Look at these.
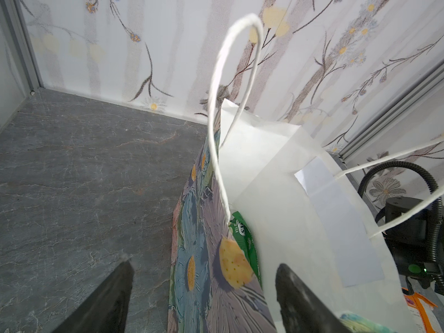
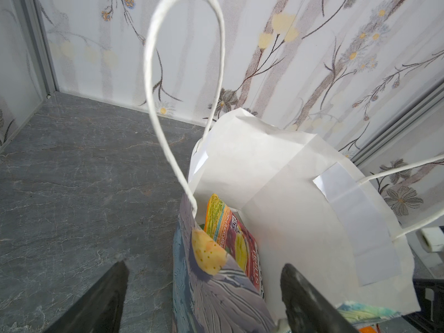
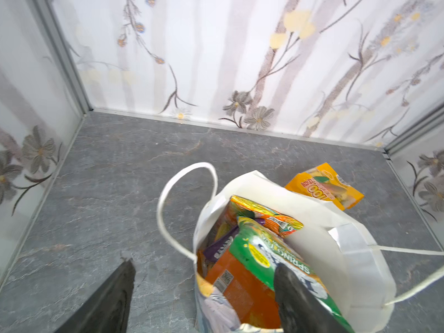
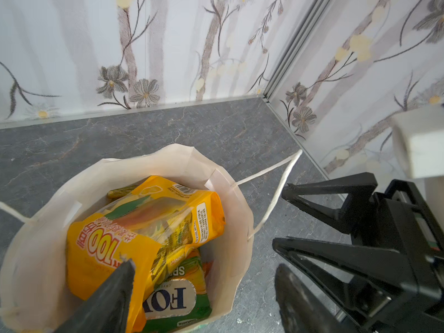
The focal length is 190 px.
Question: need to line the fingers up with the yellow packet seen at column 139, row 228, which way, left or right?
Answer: left

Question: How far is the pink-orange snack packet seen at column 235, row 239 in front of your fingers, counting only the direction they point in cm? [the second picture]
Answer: 12.8

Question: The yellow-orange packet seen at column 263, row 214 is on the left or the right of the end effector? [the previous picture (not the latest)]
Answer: right

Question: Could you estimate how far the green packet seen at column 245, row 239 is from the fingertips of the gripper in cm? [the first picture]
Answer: 24.7

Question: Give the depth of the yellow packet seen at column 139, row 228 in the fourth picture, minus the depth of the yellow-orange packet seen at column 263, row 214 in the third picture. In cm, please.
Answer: -11.6

